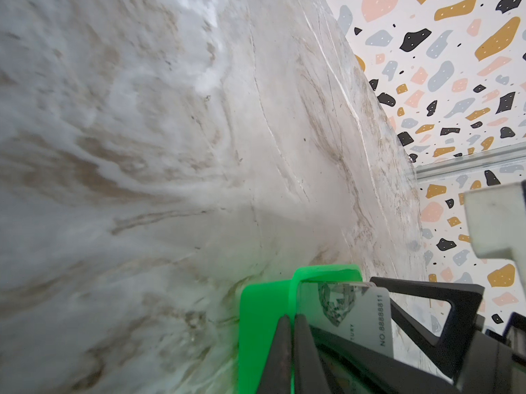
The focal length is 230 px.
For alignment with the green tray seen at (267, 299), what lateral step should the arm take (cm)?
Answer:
1.2cm left, approximately.
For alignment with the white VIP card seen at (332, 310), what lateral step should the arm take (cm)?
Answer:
2.0cm right, approximately.
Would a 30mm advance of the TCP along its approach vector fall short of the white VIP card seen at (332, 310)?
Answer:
No
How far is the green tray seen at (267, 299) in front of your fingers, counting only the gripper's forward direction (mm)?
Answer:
Roughly 15mm ahead of the tips.
